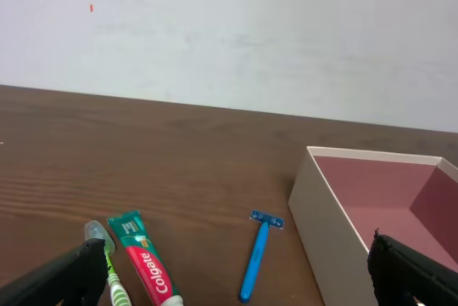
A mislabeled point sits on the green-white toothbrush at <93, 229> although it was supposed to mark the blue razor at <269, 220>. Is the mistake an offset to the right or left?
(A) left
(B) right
(A)
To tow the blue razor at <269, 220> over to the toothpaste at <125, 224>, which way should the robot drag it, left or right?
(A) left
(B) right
(A)
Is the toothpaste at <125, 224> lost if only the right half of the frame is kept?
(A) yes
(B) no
(A)
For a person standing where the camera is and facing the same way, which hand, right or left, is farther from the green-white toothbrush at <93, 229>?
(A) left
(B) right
(B)
